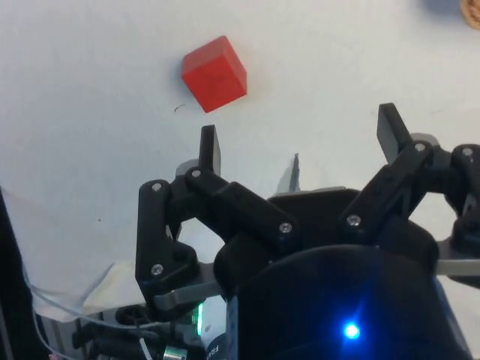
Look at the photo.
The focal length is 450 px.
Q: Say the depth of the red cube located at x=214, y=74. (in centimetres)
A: ~44.8 cm
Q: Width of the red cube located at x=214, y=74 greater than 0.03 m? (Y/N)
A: Y
